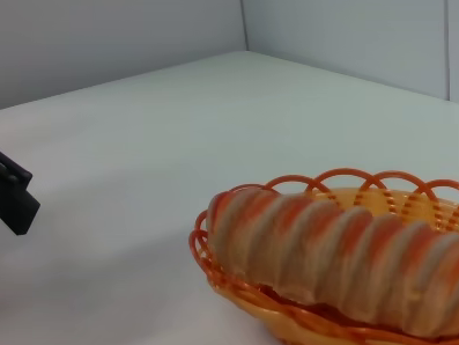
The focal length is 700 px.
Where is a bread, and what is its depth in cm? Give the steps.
Pixel: (411, 279)
Endpoints: (340, 312), (365, 210)
Span in the image = √((365 − 340)² + (312 − 210)²) = 105 px
Physical span ≈ 4.7 cm
Distance = focal length × physical span / span in the image = 700 × 4.7 / 105 = 31.3 cm
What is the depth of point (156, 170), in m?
0.599
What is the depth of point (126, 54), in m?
0.920
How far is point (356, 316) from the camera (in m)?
0.310
